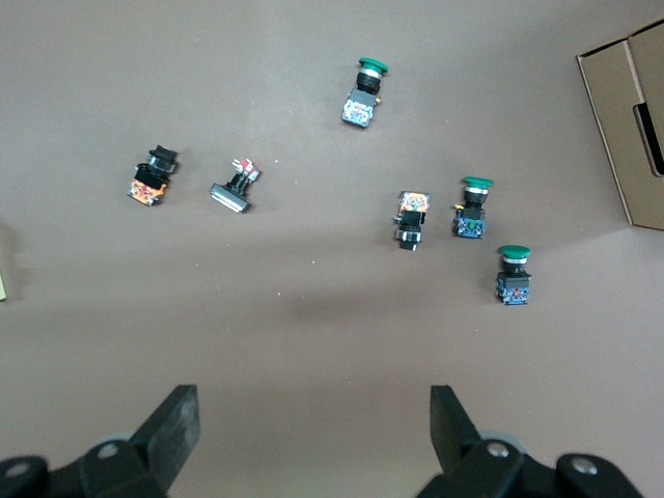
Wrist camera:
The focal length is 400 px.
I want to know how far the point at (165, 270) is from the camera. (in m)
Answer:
About 0.561 m from the camera.
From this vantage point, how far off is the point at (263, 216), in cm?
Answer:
About 54.7 cm.
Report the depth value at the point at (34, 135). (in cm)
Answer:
Its depth is about 52.3 cm.
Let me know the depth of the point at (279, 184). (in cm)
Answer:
The point at (279, 184) sits about 53.9 cm away.
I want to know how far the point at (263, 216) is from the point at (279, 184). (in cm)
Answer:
Just about 4.9 cm.
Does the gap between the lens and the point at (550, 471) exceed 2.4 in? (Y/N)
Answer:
Y
